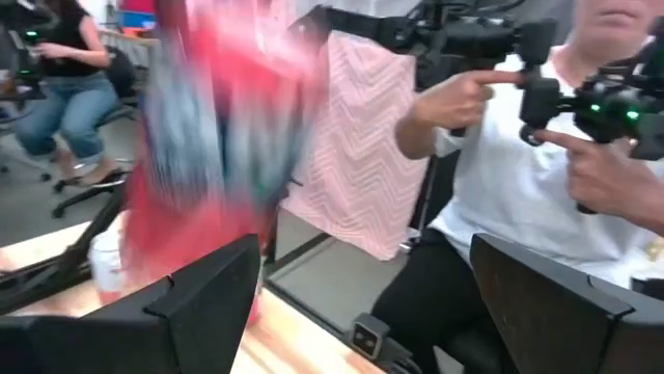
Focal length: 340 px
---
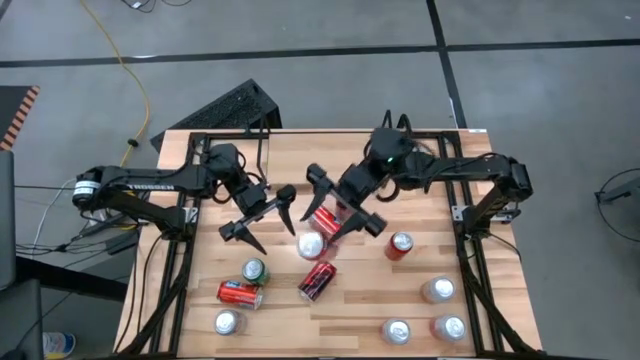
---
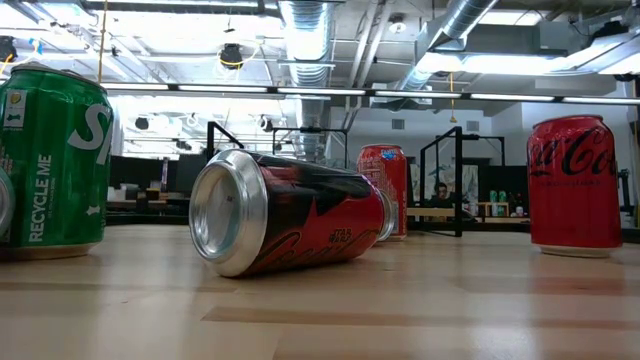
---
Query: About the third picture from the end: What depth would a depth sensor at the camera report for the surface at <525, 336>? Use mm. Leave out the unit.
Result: 81
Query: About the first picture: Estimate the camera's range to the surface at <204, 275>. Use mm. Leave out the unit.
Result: 74
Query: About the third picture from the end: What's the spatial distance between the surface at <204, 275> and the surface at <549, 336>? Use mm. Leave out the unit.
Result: 77
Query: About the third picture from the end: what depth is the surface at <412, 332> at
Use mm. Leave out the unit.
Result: 744
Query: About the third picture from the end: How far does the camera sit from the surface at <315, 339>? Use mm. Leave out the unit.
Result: 502
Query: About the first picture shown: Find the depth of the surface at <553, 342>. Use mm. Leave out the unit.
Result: 72
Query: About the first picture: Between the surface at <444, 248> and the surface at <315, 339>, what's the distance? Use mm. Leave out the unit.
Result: 401
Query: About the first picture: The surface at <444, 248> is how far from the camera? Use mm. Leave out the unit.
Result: 773
